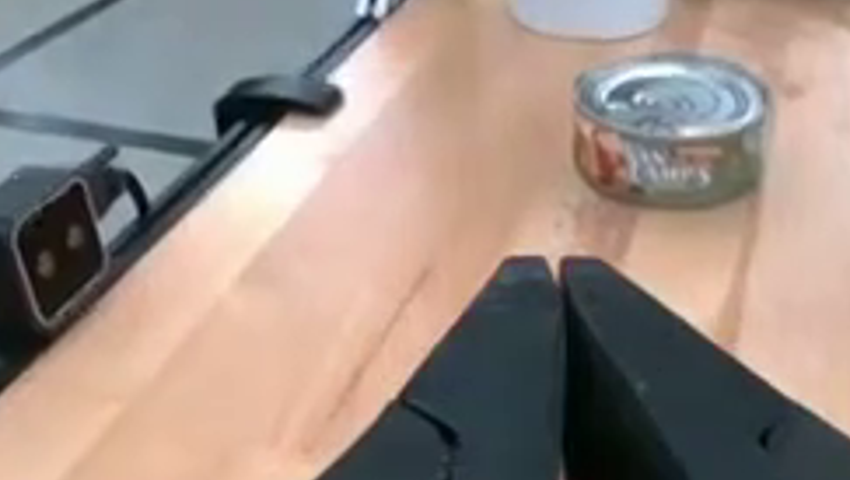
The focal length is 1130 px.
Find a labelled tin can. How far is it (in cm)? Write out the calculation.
Pixel: (669, 110)
Opposite edges: (575, 129), (764, 129)
Size in the image = 764 - 575 = 189 px
Physical size ≈ 7.8 cm
Distance from the camera = focal length × physical size / size in the image = 1130 × 7.8 / 189 = 46.6 cm
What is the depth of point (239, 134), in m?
0.545
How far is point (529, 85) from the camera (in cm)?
58.5
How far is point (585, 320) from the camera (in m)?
0.088
